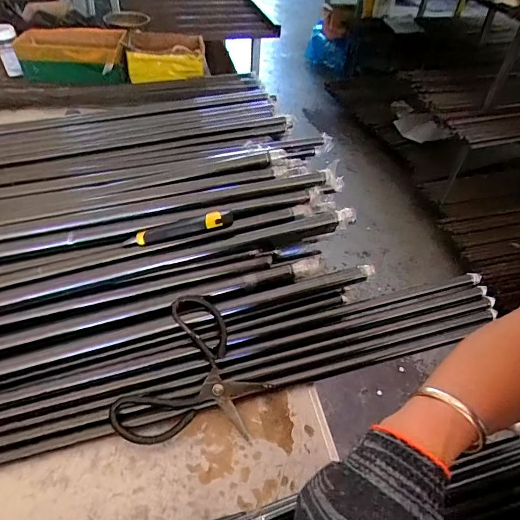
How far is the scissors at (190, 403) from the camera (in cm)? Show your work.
Opposite edges: (109, 417), (269, 387)
Actual span across the view ≈ 19.8 cm
Span in pixels = sqrt((269 - 109)^2 + (417 - 387)^2) = 163 px
Focal length ≈ 390 px
Distance from the camera = focal length * actual span / span in pixels = 390 * 19.8 / 163 = 47.4 cm
